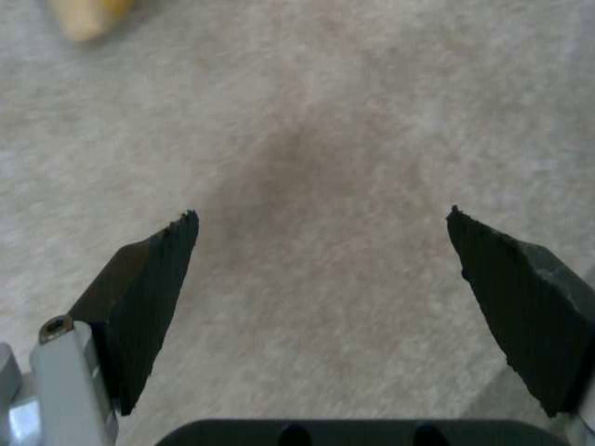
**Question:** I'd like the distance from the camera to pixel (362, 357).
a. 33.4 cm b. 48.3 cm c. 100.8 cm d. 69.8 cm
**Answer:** a. 33.4 cm

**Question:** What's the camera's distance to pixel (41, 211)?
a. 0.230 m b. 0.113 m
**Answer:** a. 0.230 m

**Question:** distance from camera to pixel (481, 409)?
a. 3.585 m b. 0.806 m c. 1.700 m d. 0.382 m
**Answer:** d. 0.382 m

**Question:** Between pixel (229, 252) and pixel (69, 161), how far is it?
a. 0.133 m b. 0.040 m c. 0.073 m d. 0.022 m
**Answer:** a. 0.133 m

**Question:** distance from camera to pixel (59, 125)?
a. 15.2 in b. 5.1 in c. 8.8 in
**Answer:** c. 8.8 in

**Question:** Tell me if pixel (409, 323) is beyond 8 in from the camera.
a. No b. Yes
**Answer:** b. Yes

